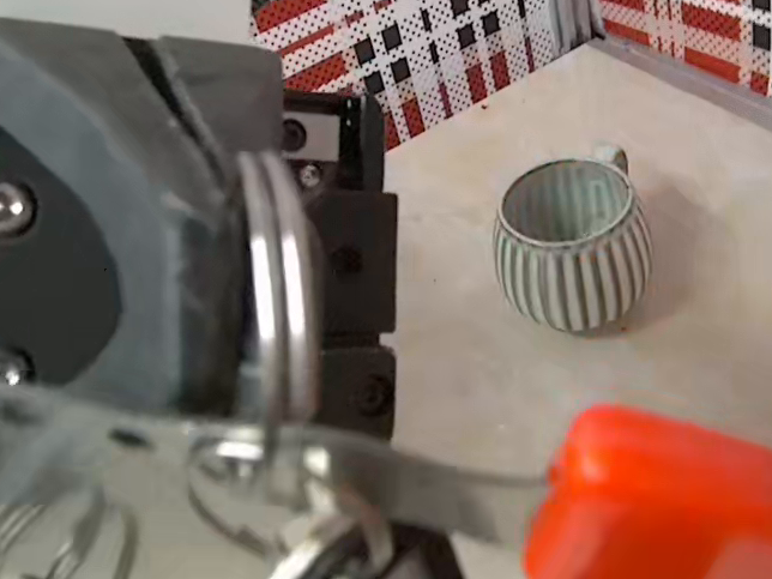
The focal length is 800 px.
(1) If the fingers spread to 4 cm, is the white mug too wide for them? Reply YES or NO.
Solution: YES
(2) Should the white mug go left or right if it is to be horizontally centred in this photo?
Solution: left
